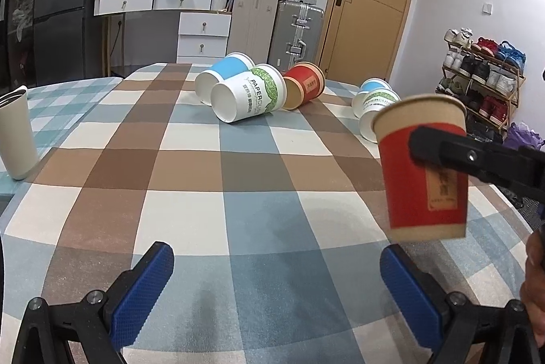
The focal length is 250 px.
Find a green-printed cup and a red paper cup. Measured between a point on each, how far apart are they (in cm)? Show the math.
Green-printed cup: pixel (258, 91), depth ≈ 30.4 cm
Red paper cup: pixel (427, 196), depth ≈ 12.2 cm
Offset across the image ≈ 16.0 cm
Depth offset = 30.4 - 12.2 = 18.2 cm
Total distance = sqrt(offset across the image^2 + depth offset^2) = sqrt(16.0^2 + 18.2^2) = 24.2 cm
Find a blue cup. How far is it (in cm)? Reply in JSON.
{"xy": [236, 63], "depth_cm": 35.1}
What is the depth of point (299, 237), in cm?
18.2
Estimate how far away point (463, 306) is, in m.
0.058
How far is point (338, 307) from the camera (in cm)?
13.8
